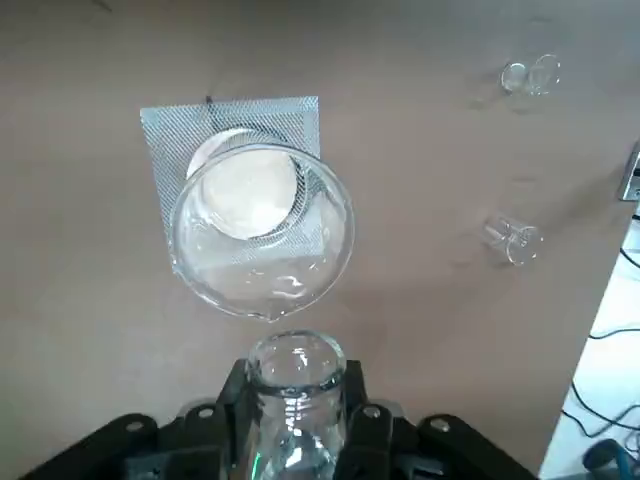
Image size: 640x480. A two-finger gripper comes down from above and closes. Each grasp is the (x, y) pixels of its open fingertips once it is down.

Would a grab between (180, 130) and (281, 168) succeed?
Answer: No

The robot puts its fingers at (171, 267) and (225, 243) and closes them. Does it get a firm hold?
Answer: Yes

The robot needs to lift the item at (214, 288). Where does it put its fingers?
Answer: [[161, 249], [218, 235]]

